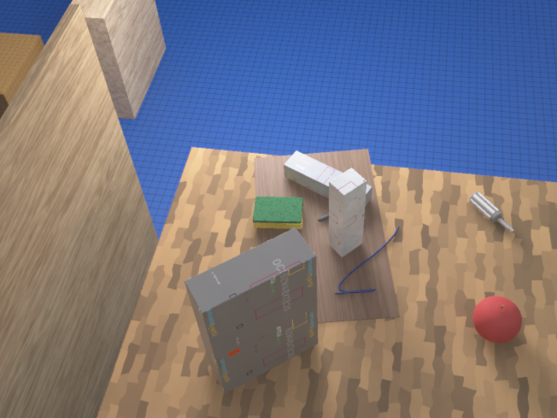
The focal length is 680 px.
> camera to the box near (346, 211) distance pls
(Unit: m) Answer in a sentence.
The distance from the camera to the box near (346, 211) is 1.19 m.
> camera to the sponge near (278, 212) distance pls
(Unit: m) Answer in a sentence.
The distance from the camera to the sponge near (278, 212) is 1.34 m.
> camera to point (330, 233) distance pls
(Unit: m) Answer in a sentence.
The distance from the camera to point (330, 233) is 1.29 m.
